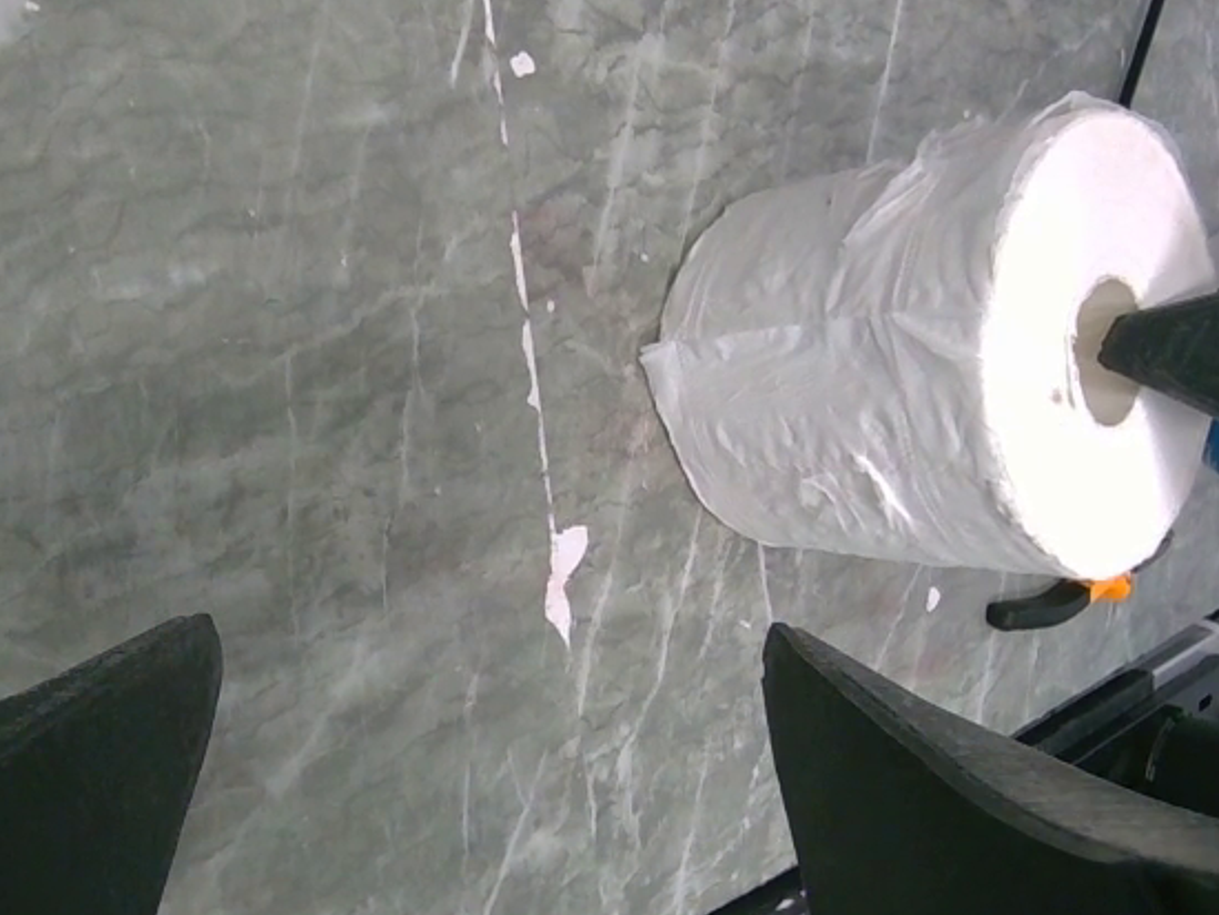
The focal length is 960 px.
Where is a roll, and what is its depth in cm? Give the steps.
Location: (903, 422)
Endpoints: (880, 168), (1015, 571)
Size in pixels = sqrt((1015 - 880)^2 + (571 - 168)^2) = 425 px
Physical size ≈ 10.0 cm
Distance = focal length * physical size / size in pixels = 960 * 10.0 / 425 = 22.6 cm
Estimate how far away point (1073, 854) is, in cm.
6.7
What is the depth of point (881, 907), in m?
0.101
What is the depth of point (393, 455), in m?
0.231
